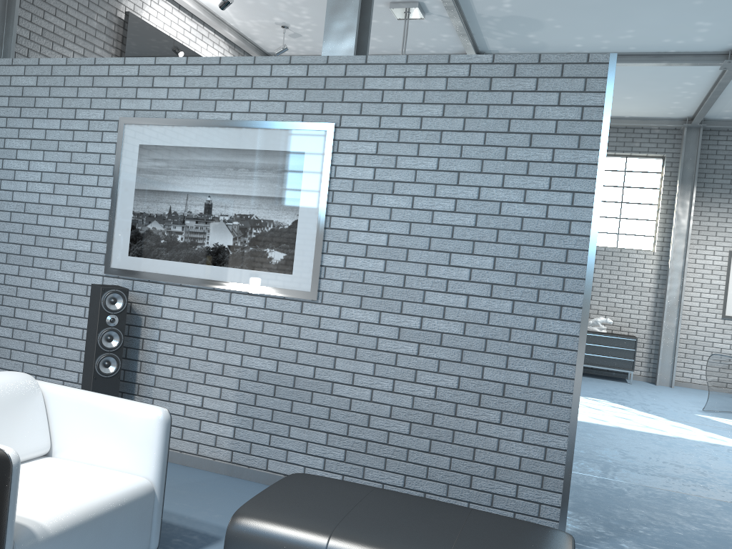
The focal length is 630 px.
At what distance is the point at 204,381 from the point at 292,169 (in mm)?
1384

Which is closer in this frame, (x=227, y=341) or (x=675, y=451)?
(x=227, y=341)

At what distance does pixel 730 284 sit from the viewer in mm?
9397

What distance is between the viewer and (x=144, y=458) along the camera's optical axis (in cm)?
259

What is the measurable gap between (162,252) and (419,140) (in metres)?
1.73

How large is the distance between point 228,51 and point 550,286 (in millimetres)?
6137

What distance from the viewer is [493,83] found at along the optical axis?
3324mm

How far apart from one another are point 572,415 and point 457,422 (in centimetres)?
58

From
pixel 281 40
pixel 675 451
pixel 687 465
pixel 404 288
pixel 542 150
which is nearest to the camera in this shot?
pixel 542 150

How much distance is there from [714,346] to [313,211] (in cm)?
815

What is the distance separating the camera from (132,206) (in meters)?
4.02

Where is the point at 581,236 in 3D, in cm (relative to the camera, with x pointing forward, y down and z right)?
(317, -19, 108)

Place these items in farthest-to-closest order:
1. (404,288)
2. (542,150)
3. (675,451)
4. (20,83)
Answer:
(675,451) > (20,83) > (404,288) > (542,150)

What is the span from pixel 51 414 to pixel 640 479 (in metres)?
3.91

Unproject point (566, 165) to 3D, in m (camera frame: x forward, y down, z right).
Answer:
(3.20, -0.55, 1.01)

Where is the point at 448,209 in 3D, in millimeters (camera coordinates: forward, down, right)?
(3388, -346, 441)

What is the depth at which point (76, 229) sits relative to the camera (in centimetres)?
418

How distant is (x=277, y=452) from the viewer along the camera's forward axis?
3.68m

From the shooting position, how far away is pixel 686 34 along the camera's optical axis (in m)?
6.44

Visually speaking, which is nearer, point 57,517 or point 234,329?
point 57,517

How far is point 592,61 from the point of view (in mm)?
3170

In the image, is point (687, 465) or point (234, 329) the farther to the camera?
point (687, 465)

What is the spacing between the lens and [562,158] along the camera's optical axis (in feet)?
10.5
